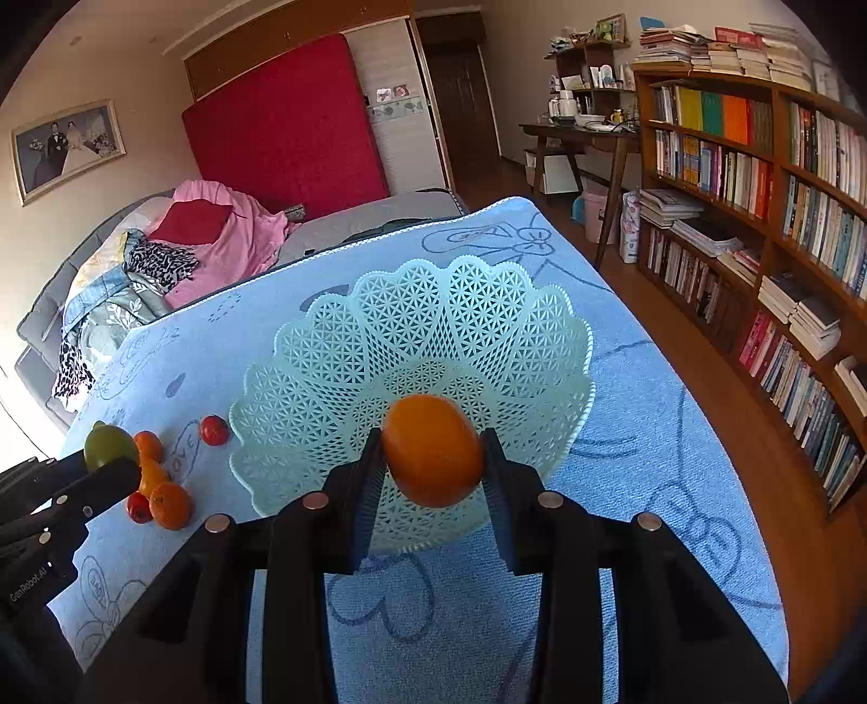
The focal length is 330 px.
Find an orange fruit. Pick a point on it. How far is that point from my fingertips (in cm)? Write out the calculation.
Where the fingertips would meet: pixel (432, 447), depth ≈ 12.9 cm
Orange fruit: pixel (432, 445), depth ≈ 10.2 cm
Forward = object depth − fingertip depth = 10.2 − 12.9 = -2.7 cm
Right of the fingertips ≈ 0.0 cm
Down from the fingertips ≈ -0.8 cm
Total distance = √(forward² + right² + down²) = √((-2.7)² + 0.0² + (-0.8)²) = 2.8 cm
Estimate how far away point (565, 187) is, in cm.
234.0
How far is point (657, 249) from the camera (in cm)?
136.4
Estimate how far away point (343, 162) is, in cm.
253.3
